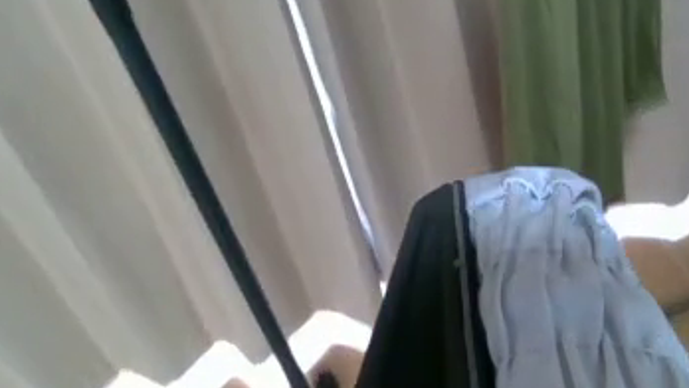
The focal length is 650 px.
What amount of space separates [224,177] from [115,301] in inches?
10.99

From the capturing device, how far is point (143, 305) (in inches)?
40.69

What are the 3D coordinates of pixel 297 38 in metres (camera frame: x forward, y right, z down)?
(0.827, -0.053, -0.192)

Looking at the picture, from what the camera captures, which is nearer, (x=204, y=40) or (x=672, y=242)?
(x=204, y=40)

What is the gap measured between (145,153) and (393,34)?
13.96 inches

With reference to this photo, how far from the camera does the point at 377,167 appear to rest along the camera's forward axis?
971 millimetres

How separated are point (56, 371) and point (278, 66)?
63.9 cm

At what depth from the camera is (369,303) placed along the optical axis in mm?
1138

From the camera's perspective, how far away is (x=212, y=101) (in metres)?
0.858

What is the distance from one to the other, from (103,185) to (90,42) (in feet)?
0.643

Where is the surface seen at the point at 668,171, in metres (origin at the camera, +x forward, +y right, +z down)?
(1.037, 0.548, -0.041)

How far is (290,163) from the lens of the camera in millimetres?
932

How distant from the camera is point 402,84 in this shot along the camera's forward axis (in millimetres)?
896

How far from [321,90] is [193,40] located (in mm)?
167

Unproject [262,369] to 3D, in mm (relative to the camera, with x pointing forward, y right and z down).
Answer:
(1159, -142, 311)

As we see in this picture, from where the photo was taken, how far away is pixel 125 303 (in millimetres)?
1032

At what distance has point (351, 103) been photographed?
898 mm

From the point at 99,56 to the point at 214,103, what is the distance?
0.139m

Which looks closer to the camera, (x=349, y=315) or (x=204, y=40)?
(x=204, y=40)

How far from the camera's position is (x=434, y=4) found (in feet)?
2.737
